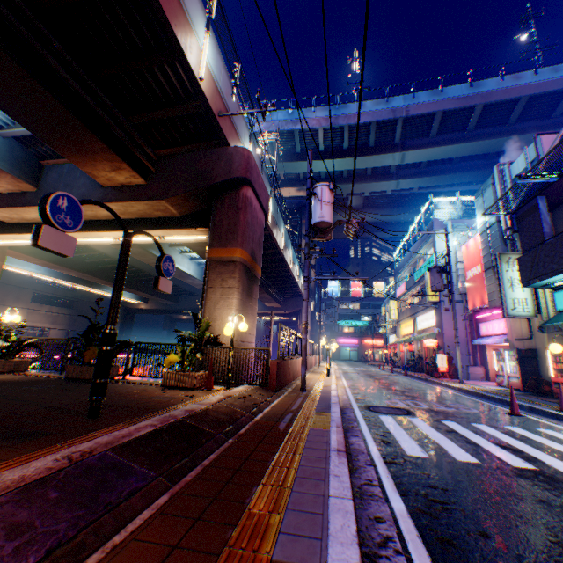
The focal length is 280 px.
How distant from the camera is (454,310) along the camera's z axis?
1773 cm

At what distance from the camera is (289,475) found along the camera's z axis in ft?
10.4

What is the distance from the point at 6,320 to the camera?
10703mm

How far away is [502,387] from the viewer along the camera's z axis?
50.4ft

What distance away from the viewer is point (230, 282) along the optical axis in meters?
10.6

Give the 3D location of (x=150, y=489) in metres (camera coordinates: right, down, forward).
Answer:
(-1.23, 1.95, 2.64)

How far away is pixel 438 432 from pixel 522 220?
9608mm

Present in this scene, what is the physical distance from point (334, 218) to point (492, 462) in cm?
4729

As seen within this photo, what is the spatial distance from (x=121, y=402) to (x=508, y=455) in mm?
7281

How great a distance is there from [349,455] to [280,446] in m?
1.20

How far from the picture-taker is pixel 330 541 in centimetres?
209

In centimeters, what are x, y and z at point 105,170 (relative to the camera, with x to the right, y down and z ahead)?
(-686, -433, 1095)

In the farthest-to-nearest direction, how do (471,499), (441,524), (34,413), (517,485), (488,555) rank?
(34,413), (517,485), (471,499), (441,524), (488,555)

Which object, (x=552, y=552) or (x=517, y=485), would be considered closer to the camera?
(x=552, y=552)

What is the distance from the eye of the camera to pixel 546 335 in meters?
13.5

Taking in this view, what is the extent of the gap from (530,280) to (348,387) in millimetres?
8541

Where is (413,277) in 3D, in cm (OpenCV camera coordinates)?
(1378, -41, 2950)

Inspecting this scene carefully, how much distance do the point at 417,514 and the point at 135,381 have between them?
8.60 meters

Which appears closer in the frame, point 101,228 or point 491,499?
point 491,499

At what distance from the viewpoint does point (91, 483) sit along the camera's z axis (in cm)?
247

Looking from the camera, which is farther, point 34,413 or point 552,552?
point 34,413

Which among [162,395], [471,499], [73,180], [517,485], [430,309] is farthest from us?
[430,309]

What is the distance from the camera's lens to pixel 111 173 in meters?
11.1
